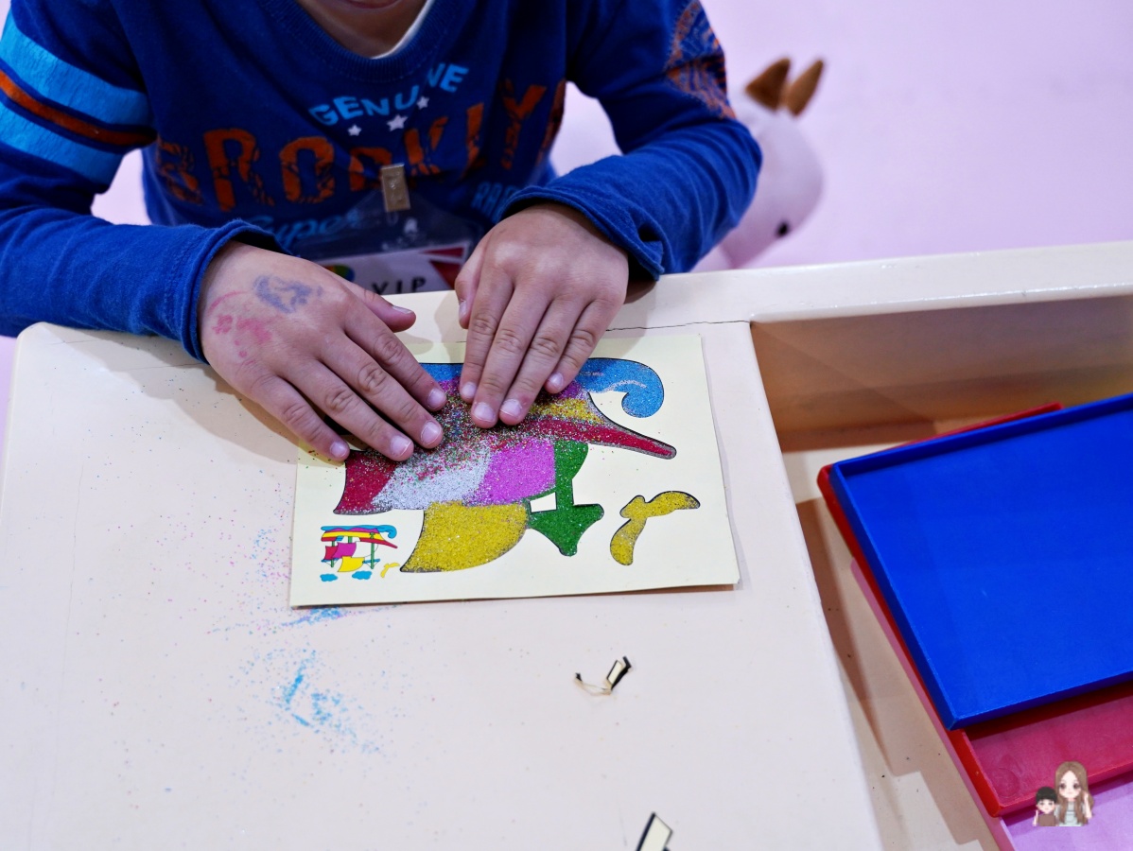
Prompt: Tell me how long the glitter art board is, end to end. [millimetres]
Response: ~181 millimeters

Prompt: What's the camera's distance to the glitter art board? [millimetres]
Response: ~559 millimeters

